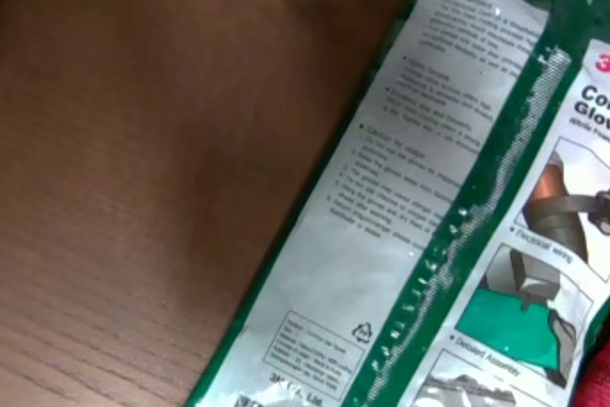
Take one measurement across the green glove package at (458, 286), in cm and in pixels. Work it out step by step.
Real size ≈ 12.6 cm
Endpoints: (303, 201), (583, 354)
Apparent size = √((583 − 303)² + (354 − 201)²) = 319 px
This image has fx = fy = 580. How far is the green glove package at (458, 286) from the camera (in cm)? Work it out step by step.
Distance = focal length × real size ÷ apparent size = 580 × 12.6 ÷ 319 = 22.9 cm
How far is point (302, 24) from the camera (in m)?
0.245
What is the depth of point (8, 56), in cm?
23.8
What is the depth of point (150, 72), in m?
0.241
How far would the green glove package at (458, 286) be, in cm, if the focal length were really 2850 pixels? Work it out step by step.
Distance = focal length × real size ÷ apparent size = 2850 × 12.6 ÷ 319 = 112.6 cm
